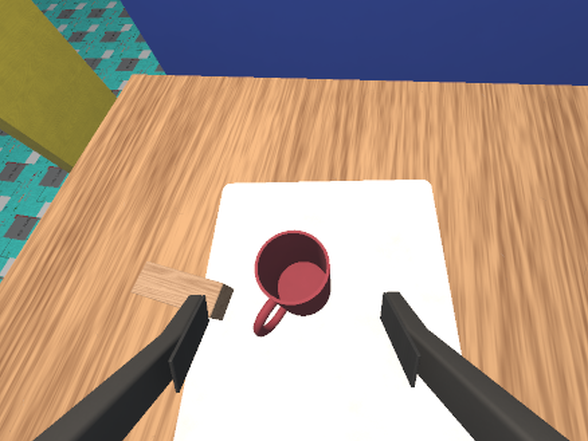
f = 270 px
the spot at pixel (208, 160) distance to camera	0.46 meters
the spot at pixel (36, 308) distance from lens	0.38 meters
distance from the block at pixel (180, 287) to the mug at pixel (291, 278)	0.14 meters
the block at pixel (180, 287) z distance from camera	0.32 meters
